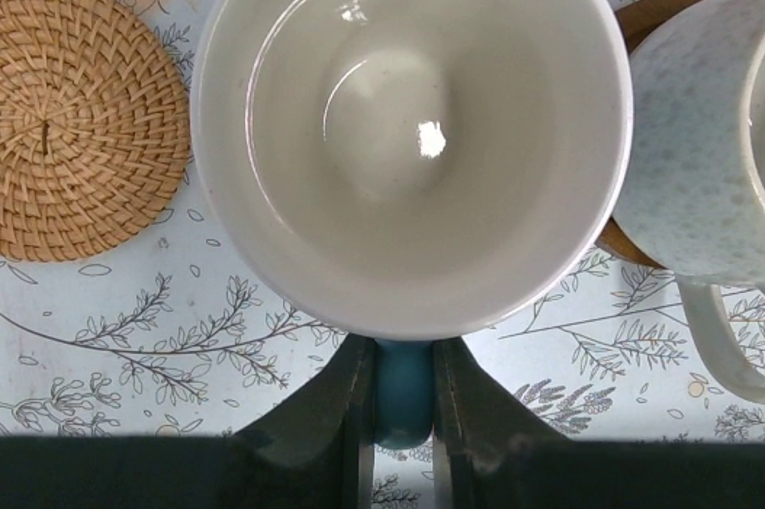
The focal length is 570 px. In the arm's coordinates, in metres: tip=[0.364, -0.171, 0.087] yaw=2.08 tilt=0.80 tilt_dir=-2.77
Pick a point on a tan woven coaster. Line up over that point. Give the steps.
Tan woven coaster: pixel (60, 122)
Going straight down, the gripper lands at: (404, 330)
Gap right in the picture ≈ -0.114 m
Gap up in the picture ≈ 0.062 m
Picture right, in the arm's axes = (cos(yaw), sin(yaw)) = (cos(2.08), sin(2.08)) = (-0.487, 0.873)
Picture up, in the arm's axes = (-sin(yaw), cos(yaw)) = (-0.873, -0.487)
Move = gap right × picture right + gap up × picture up = -0.114 × (-0.487, 0.873) + 0.062 × (-0.873, -0.487) = (0.001, -0.130) m
New position = tip + move = (0.364, -0.171) + (0.001, -0.130) = (0.365, -0.301) m
Length of the move = √(0.001² + (-0.130)²) = 0.130 m
Lined up to begin with (within 0.02 m)? 0.130 ≥ 0.02, so no
